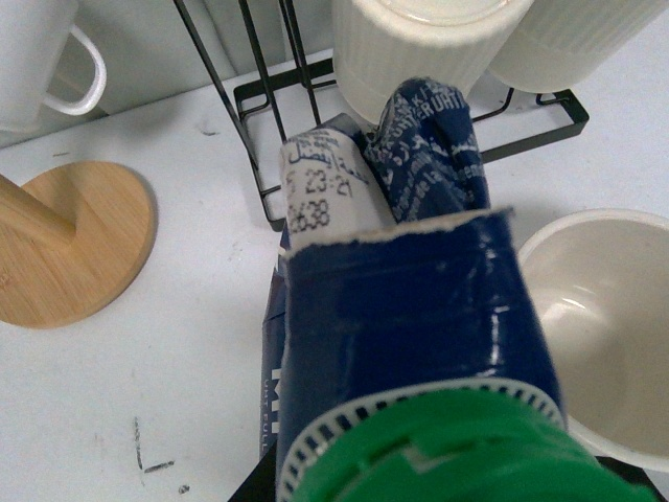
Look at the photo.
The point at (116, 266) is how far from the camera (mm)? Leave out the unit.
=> 265
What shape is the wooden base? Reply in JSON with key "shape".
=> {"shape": "round"}
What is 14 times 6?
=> It's 84
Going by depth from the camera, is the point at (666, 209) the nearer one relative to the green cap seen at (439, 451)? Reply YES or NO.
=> NO
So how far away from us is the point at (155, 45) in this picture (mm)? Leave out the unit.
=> 283
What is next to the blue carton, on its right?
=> A white bowl or cup is to the right of the blue carton.
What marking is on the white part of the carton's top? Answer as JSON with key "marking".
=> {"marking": "printed black numbers"}
